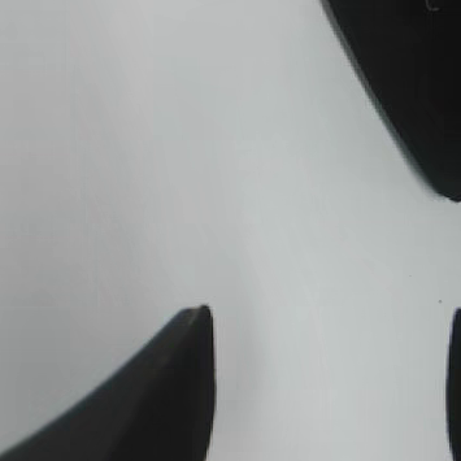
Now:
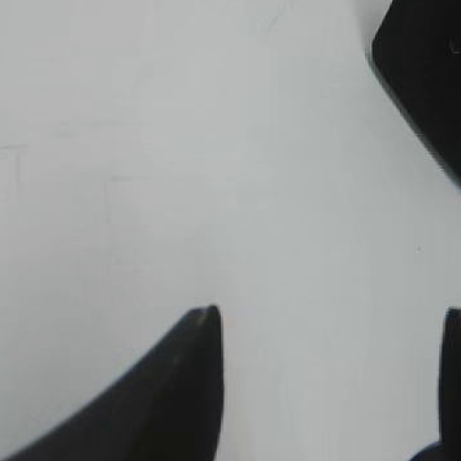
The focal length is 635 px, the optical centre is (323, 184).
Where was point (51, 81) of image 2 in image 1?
out of view
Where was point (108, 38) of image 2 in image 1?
out of view
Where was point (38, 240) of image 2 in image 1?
out of view
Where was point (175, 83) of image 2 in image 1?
out of view
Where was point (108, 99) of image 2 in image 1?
out of view
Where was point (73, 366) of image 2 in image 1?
out of view
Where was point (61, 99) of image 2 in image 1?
out of view
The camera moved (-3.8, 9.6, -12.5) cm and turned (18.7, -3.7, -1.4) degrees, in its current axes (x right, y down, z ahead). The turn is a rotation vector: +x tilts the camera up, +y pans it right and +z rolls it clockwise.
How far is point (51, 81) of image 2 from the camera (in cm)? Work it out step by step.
In image 1: out of view, so can't triangulate
Depth ≈ 39.5 cm
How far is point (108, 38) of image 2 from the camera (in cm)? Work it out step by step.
In image 1: out of view, so can't triangulate
Depth ≈ 42.3 cm
